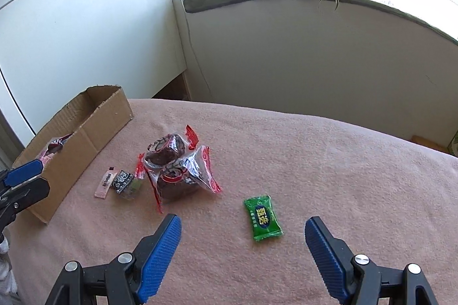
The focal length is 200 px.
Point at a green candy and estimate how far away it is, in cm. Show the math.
Location: (264, 222)
Edges: (251, 220), (274, 214)
Span in pixels = √((274 − 251)² + (220 − 214)²) = 24 px
Actual span ≈ 2.1 cm
Depth = focal length × actual span ÷ span in pixels = 200 × 2.1 ÷ 24 = 17.5 cm
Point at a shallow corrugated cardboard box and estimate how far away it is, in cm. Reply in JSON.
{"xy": [99, 113], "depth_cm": 24.2}
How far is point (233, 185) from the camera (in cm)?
20.8
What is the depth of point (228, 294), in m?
0.137
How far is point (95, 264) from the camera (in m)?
0.151
